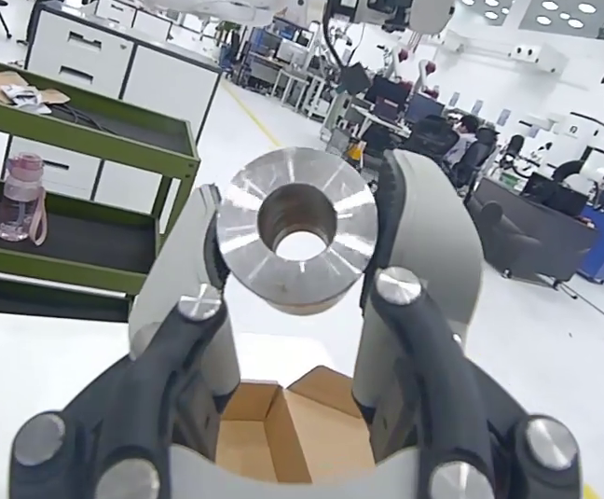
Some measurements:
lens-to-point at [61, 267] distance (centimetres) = 99
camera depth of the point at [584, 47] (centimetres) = 501
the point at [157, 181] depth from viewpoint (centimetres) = 196
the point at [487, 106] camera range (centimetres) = 574
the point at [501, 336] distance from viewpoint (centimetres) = 239
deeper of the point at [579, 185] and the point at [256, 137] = point at [256, 137]
